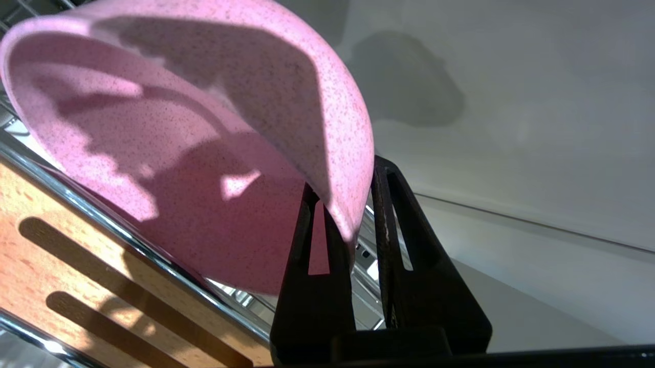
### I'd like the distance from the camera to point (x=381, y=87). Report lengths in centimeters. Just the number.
34.9

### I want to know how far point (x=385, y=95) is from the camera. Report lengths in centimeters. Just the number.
35.4

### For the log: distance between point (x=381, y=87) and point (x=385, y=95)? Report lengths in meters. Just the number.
0.009

